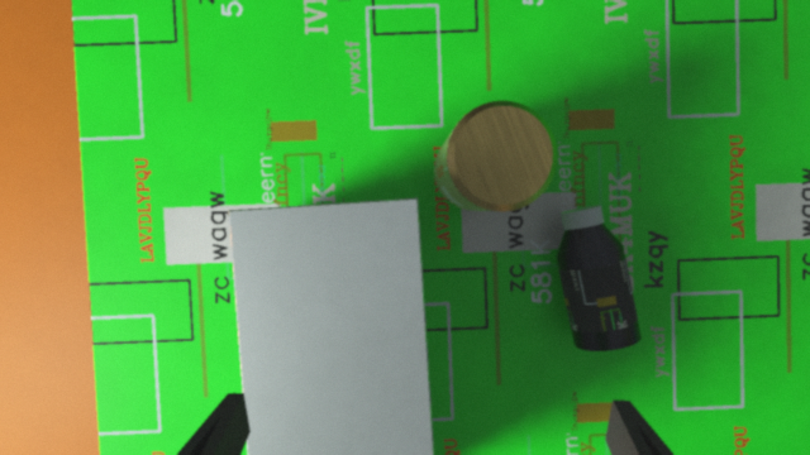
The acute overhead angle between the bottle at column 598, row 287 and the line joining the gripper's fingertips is 78 degrees.
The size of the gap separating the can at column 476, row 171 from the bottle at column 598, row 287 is 0.041 metres.
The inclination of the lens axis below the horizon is 88 degrees.
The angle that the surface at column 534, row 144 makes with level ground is 0 degrees.
